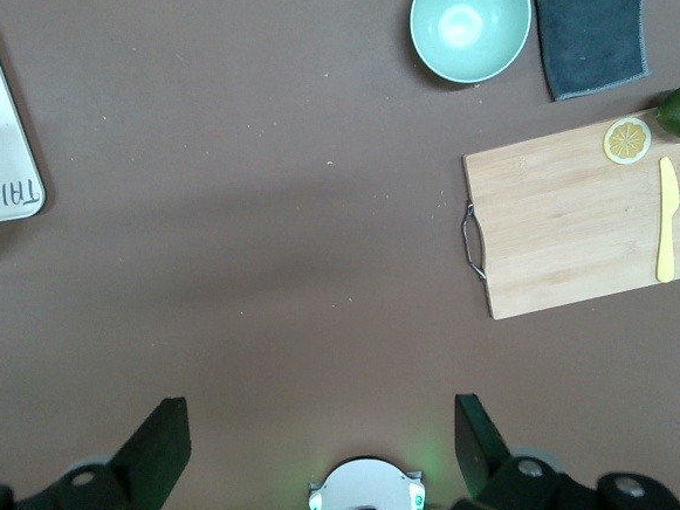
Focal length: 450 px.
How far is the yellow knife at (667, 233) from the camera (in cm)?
62.2
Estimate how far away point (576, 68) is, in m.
0.552
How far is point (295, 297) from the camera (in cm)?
64.1
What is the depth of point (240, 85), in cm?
56.1
